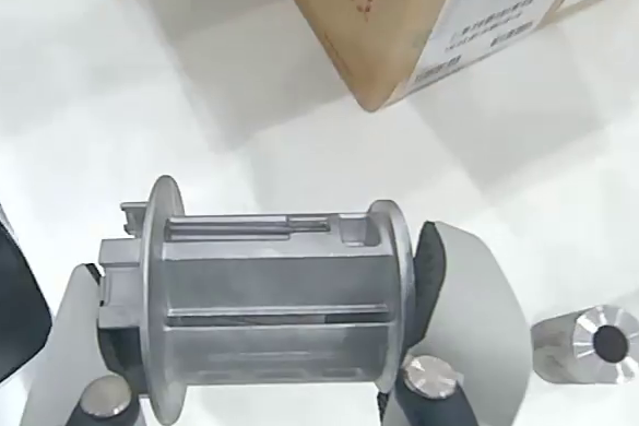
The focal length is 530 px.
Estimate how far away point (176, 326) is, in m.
0.107
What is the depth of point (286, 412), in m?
0.292
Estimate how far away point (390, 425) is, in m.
0.085
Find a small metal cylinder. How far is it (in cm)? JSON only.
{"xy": [596, 345], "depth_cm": 26.4}
